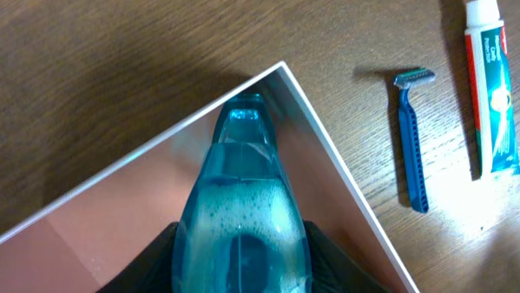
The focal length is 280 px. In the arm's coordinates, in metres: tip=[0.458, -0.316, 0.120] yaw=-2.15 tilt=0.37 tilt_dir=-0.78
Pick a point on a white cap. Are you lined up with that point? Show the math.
White cap: at (482, 9)
Where the gripper would land: (231, 165)
Error right in the picture ≈ 0.175 m
Error up in the picture ≈ 0.117 m
Picture right, in the arm's axes = (cos(yaw), sin(yaw)) = (cos(-2.15), sin(-2.15)) = (-0.547, -0.837)
Picture up, in the arm's axes = (-sin(yaw), cos(yaw)) = (0.837, -0.547)
Move = error right × picture right + error up × picture up = 0.175 × (-0.547, -0.837) + 0.117 × (0.837, -0.547) = (0.002, -0.210) m
New position = tip + move = (0.458, -0.316) + (0.002, -0.210) = (0.460, -0.526) m
Length of the move = √(0.002² + (-0.210)²) = 0.210 m
Lined up (within 0.02 m)? 0.210 ≥ 0.02, so no
